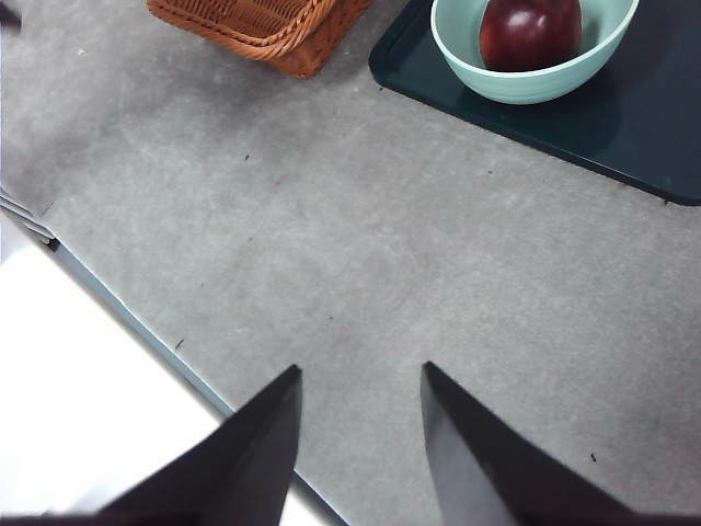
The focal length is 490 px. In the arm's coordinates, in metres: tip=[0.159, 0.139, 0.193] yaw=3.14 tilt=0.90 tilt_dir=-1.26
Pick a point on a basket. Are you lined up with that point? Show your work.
Basket: at (292, 35)
Going straight down, the gripper lands at: (474, 453)
Offset right in the picture ~ -0.088 m
Offset up in the picture ~ 0.274 m
Picture right, in the arm's axes = (cos(yaw), sin(yaw)) = (cos(3.14), sin(3.14)) = (-1.000, 0.002)
Picture up, in the arm's axes = (-sin(yaw), cos(yaw)) = (-0.002, -1.000)
Move = offset right * picture right + offset up * picture up = -0.088 * (-1.000, 0.002) + 0.274 * (-0.002, -1.000) = (0.087, -0.274) m
Goal = tip + move = (0.159, 0.139) + (0.087, -0.274) = (0.246, -0.135) m
Distance to move = sqrt(0.087**2 + (-0.274)**2) = 0.287 m
Lined up (within 0.02 m)? 0.287 >= 0.02, so no
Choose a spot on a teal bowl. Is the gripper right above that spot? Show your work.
Teal bowl: at (456, 19)
Going straight down, the gripper lands at: (474, 453)
Offset right in the picture ~ 0.024 m, after correcting for the viewing angle (in raw pixels, the point is left of the landing spot)
Offset up in the picture ~ 0.271 m
Picture right, in the arm's axes = (cos(yaw), sin(yaw)) = (cos(3.14), sin(3.14)) = (-1.000, 0.002)
Picture up, in the arm's axes = (-sin(yaw), cos(yaw)) = (-0.002, -1.000)
Move = offset right * picture right + offset up * picture up = 0.024 * (-1.000, 0.002) + 0.271 * (-0.002, -1.000) = (-0.025, -0.271) m
Goal = tip + move = (0.159, 0.139) + (-0.025, -0.271) = (0.134, -0.132) m
Distance to move = sqrt((-0.025)**2 + (-0.271)**2) = 0.272 m
Lined up (within 0.02 m)? 0.272 >= 0.02, so no
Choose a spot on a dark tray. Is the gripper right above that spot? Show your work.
Dark tray: at (627, 126)
Going straight down, the gripper lands at: (474, 453)
Offset right in the picture ~ 0.114 m
Offset up in the picture ~ 0.186 m
Picture right, in the arm's axes = (cos(yaw), sin(yaw)) = (cos(3.14), sin(3.14)) = (-1.000, 0.002)
Picture up, in the arm's axes = (-sin(yaw), cos(yaw)) = (-0.002, -1.000)
Move = offset right * picture right + offset up * picture up = 0.114 * (-1.000, 0.002) + 0.186 * (-0.002, -1.000) = (-0.114, -0.186) m
Goal = tip + move = (0.159, 0.139) + (-0.114, -0.186) = (0.045, -0.047) m
Distance to move = sqrt((-0.114)**2 + (-0.186)**2) = 0.218 m
Lined up (within 0.02 m)? 0.218 >= 0.02, so no
